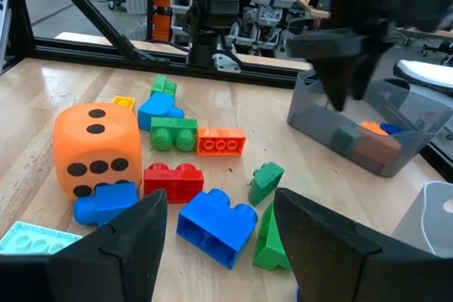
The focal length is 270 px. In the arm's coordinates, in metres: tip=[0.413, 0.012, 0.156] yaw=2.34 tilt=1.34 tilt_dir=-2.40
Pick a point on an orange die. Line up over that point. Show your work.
Orange die: pixel (96, 148)
Spot straight below the gripper: below the picture
Gap right in the picture ≈ -0.092 m
Gap up in the picture ≈ 0.122 m
Picture right, in the arm's axes = (cos(yaw), sin(yaw)) = (cos(2.34), sin(2.34)) = (-0.696, 0.718)
Picture up, in the arm's axes = (-sin(yaw), cos(yaw)) = (-0.718, -0.696)
Move = gap right * picture right + gap up * picture up = -0.092 * (-0.696, 0.718) + 0.122 * (-0.718, -0.696) = (-0.024, -0.151) m
Goal = tip + move = (0.413, 0.012) + (-0.024, -0.151) = (0.389, -0.139) m
Length of the move = sqrt((-0.024)^2 + (-0.151)^2) = 0.153 m
Lined up before the move (within 0.02 m)? 0.153 >= 0.02, so no
